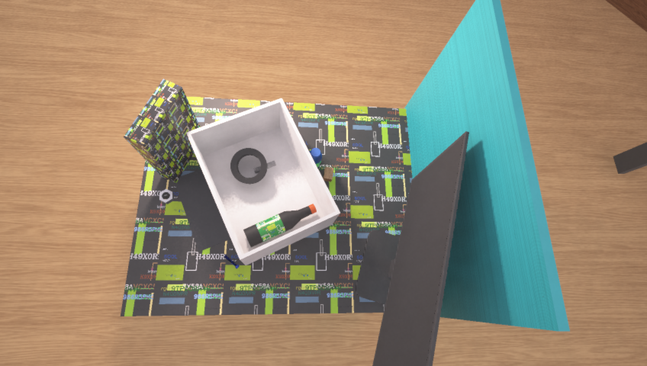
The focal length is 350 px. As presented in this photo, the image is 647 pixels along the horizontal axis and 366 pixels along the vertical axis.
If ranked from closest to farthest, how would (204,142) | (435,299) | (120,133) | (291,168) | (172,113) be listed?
1. (435,299)
2. (172,113)
3. (204,142)
4. (291,168)
5. (120,133)

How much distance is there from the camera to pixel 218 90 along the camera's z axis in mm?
2072

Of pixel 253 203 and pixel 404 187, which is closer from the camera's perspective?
pixel 253 203

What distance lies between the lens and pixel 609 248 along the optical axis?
2.056 m

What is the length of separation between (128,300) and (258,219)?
1.416 ft

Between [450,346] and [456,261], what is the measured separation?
1.112 metres

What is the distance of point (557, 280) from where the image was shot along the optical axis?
59.9cm

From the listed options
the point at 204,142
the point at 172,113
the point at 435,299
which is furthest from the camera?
the point at 204,142

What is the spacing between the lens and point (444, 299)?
97.1 centimetres

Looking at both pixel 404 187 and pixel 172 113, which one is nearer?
pixel 172 113

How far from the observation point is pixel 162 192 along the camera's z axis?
1.096 meters

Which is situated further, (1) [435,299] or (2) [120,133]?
(2) [120,133]

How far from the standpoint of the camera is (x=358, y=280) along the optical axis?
1.094m

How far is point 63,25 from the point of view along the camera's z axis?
208.3 cm

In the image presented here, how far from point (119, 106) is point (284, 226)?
147.5 cm

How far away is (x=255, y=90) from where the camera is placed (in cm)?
210.1

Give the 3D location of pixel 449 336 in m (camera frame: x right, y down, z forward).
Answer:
(0.647, 0.788, 1.793)

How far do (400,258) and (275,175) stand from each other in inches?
19.10

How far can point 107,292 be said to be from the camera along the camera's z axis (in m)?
1.668

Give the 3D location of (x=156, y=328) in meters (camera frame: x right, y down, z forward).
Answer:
(-0.784, 0.684, 1.646)

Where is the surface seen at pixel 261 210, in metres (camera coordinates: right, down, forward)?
(-0.201, 0.088, 1.133)

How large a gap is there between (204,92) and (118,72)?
0.504 meters

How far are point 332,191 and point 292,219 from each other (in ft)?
0.608
